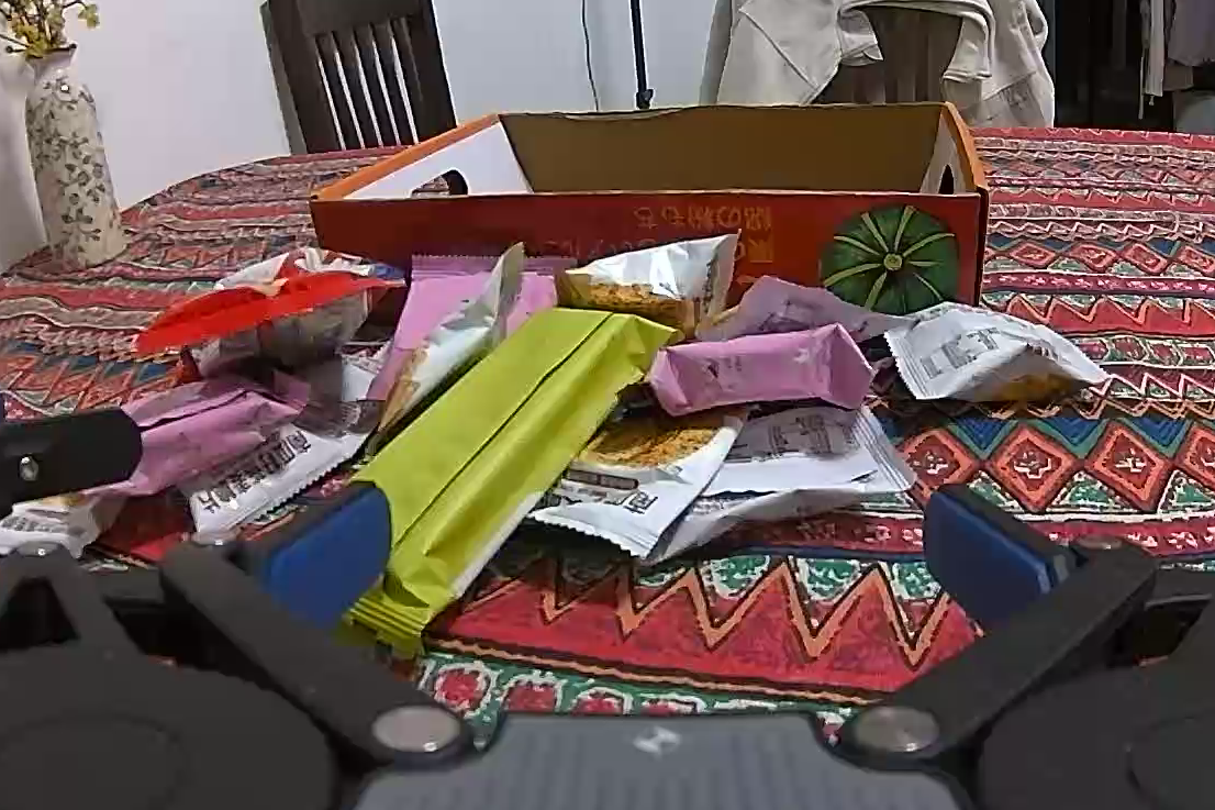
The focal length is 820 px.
Prompt: Would the centre of the photo get closer to the pink snack packet seen at column 820, row 364 if the pink snack packet seen at column 820, row 364 were nudged slightly rightward?
Response: no

Prompt: If the image is given a quarter turn clockwise, would the green packet seen at column 478, row 457 end up below or above the pink snack packet seen at column 820, row 364?
Response: above

